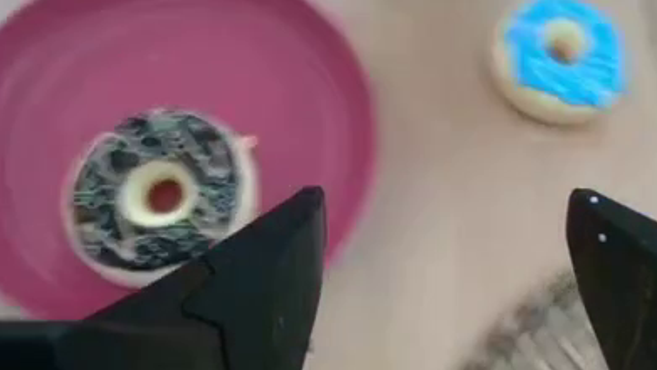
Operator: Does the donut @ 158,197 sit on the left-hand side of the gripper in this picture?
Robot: yes
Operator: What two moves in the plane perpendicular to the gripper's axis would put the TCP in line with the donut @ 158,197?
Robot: left: 11.8 centimeters, down: 5.7 centimeters
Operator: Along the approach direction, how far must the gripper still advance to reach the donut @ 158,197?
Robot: 12.3 centimeters
